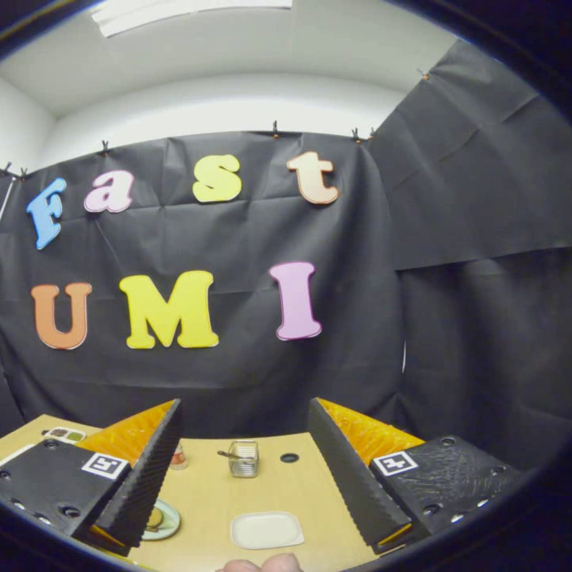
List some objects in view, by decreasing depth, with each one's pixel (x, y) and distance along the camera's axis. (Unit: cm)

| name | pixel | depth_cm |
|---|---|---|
| orange letter | [309, 168] | 94.4 |
| yellow letter | [217, 179] | 93.3 |
| pink letter | [292, 279] | 91.0 |
| yellow letter | [187, 306] | 90.7 |
| pink letter | [112, 194] | 89.7 |
| blue letter | [44, 206] | 85.4 |
| yellow letter | [44, 296] | 83.8 |
| clear square container | [246, 466] | 51.7 |

